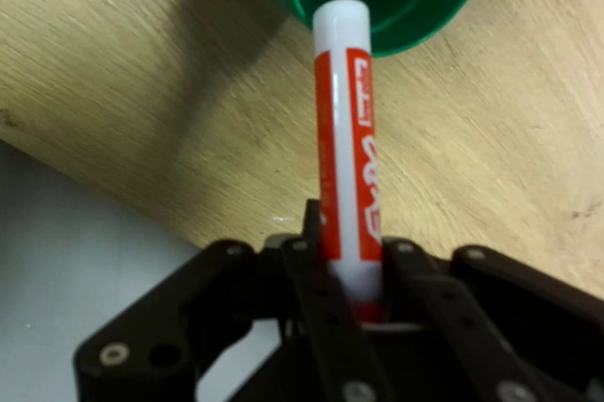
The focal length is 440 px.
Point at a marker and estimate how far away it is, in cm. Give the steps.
Pixel: (351, 224)
Opposite edges: (319, 161), (377, 159)
Size in pixels = sqrt((377 - 319)^2 + (161 - 159)^2) = 58 px
Physical size: about 1.7 cm
Depth = focal length * physical size / size in pixels = 440 * 1.7 / 58 = 12.9 cm
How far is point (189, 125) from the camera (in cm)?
27.0
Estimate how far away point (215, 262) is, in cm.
11.9
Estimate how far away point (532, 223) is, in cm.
38.1
